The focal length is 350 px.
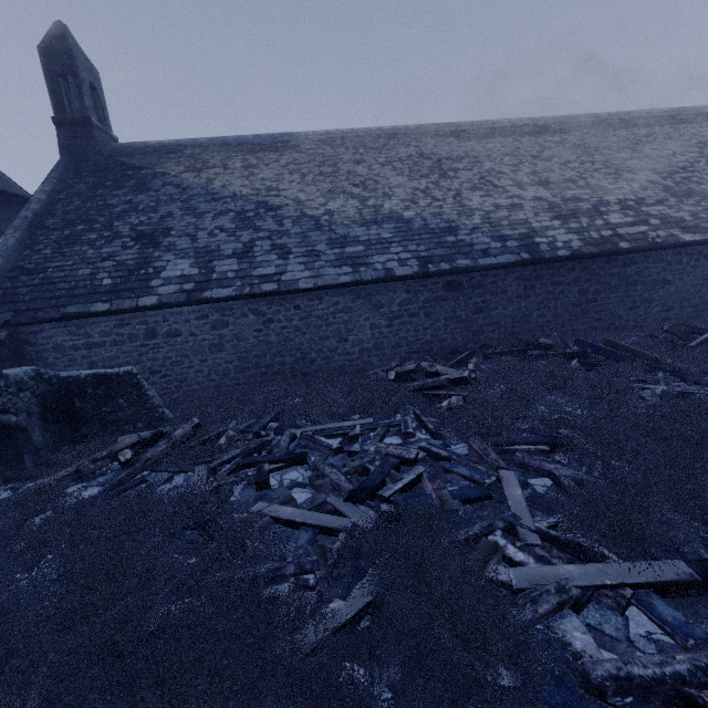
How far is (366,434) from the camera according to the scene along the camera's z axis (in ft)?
21.2

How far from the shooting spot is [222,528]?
160 inches

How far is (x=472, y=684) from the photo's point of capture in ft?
7.34

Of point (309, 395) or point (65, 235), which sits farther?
point (65, 235)

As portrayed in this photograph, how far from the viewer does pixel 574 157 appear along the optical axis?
14.1 metres

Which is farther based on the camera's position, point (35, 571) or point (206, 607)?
point (35, 571)

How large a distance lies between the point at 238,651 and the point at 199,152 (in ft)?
51.8

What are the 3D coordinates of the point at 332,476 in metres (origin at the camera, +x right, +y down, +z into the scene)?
(-0.30, 1.71, 4.96)

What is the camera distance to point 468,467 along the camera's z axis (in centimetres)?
491

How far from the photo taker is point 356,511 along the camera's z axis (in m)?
4.19

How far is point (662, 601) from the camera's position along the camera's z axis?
278 centimetres

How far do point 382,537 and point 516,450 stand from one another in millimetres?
2666

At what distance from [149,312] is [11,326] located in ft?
10.6

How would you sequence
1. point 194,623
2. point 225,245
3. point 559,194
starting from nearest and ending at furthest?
point 194,623 → point 225,245 → point 559,194

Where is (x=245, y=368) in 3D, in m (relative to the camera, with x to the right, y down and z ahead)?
(-3.02, 0.41, 9.80)

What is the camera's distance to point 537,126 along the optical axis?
15781mm

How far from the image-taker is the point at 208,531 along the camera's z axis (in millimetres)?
4102

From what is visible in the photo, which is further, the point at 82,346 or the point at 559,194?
the point at 559,194

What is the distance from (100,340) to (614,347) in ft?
42.8

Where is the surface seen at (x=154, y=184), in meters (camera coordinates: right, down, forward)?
(-6.88, -5.85, 12.20)

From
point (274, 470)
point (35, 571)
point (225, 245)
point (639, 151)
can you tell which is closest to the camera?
point (35, 571)

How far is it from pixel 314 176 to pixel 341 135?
143 inches

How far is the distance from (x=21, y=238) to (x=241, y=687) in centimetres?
1316
